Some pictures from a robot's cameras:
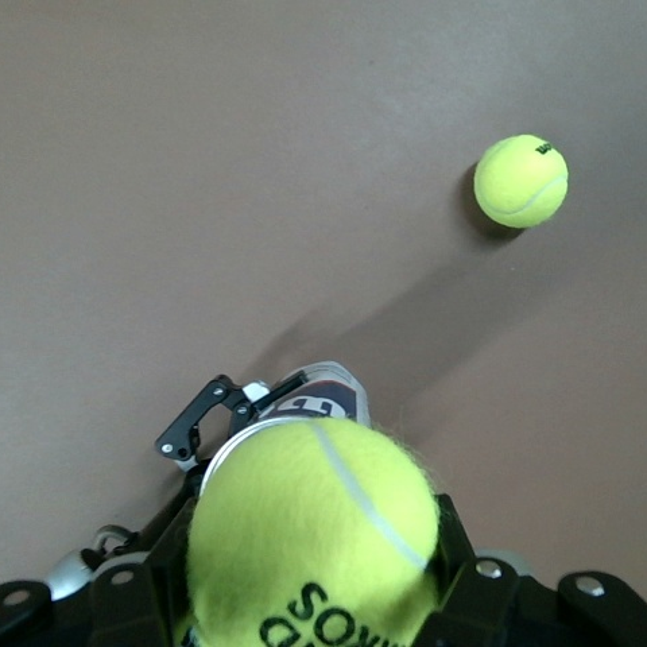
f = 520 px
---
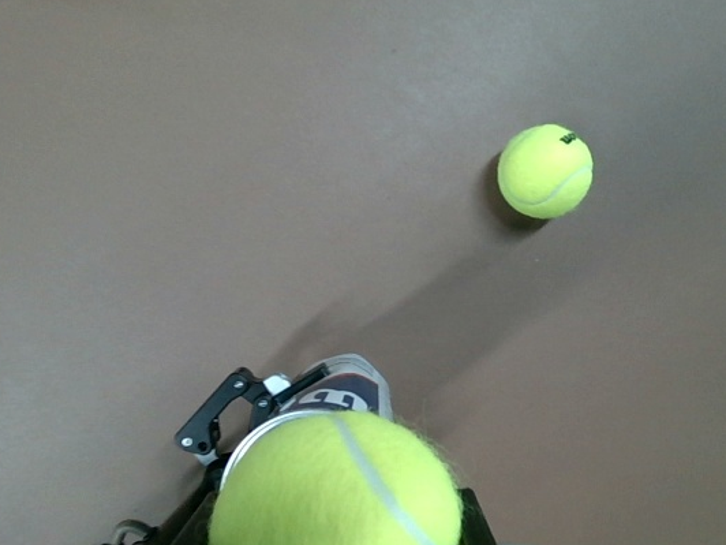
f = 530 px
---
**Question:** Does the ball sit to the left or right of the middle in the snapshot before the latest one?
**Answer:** right

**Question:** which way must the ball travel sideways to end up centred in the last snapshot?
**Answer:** left

